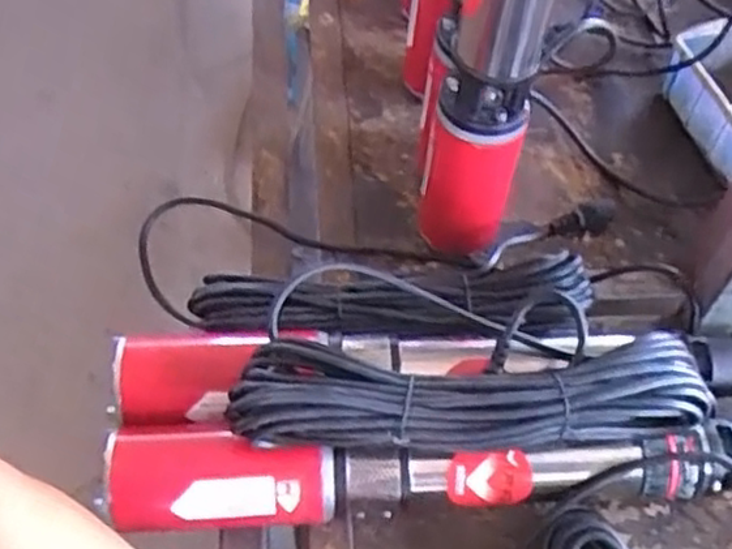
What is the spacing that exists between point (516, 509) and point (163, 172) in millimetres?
1646

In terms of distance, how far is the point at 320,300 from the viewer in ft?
2.339

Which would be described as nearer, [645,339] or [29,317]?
[645,339]

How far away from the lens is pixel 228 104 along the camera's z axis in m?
2.140

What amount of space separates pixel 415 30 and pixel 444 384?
16.82 inches

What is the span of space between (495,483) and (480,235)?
24.5 centimetres

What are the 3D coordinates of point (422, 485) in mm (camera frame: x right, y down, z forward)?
(43, 161, 636)

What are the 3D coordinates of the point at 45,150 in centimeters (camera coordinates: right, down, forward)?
(-83.9, -32.4, 222.0)

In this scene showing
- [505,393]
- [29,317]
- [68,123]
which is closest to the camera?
[505,393]

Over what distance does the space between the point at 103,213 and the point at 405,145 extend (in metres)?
1.419

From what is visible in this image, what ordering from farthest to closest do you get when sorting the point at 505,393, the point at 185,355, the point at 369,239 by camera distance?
the point at 369,239
the point at 185,355
the point at 505,393

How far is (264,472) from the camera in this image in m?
0.604

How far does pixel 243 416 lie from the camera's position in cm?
58.3

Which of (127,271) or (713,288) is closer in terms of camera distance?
(713,288)

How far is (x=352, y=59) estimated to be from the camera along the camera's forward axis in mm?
942

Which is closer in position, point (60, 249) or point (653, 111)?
point (653, 111)

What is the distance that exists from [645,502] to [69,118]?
1.969m

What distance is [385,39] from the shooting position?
97.4 cm

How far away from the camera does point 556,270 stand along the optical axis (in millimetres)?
722

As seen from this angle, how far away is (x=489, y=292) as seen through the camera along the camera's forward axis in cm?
72.2

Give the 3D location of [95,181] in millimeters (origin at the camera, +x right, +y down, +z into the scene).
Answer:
(-686, -235, 2153)

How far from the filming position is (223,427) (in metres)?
0.639

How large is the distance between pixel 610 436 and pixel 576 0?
62.1 cm
